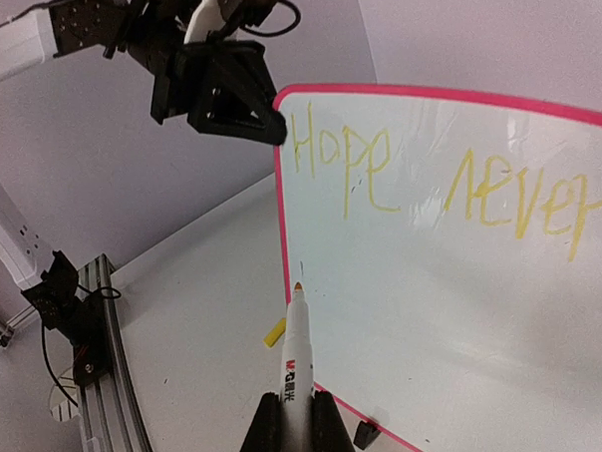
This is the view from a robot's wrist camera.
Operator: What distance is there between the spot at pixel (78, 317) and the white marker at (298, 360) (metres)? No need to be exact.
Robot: 0.48 m
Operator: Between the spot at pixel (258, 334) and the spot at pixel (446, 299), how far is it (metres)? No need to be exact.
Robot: 0.29 m
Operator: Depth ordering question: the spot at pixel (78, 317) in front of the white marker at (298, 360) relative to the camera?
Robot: No
